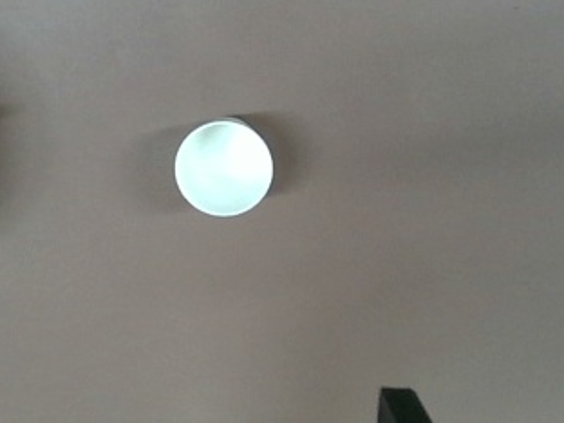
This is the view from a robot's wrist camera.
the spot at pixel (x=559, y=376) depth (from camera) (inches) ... 28.2
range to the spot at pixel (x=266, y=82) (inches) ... 24.2
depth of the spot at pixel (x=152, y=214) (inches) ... 25.4
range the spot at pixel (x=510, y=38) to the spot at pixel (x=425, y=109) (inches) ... 3.7
